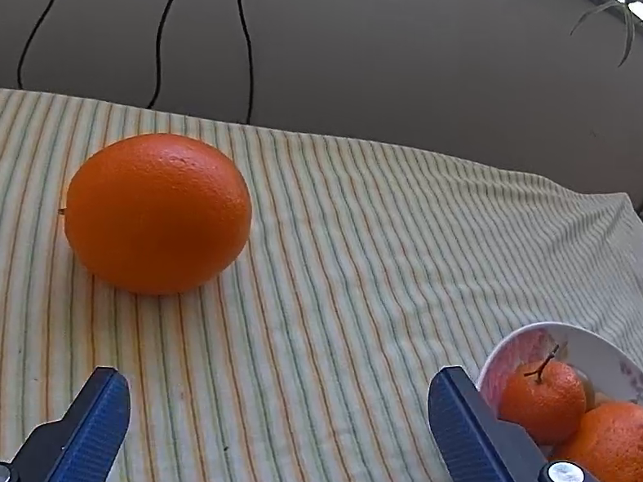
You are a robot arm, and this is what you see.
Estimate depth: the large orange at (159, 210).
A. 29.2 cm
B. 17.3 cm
B. 17.3 cm

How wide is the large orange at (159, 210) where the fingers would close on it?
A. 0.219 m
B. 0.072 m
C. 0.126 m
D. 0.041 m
B. 0.072 m

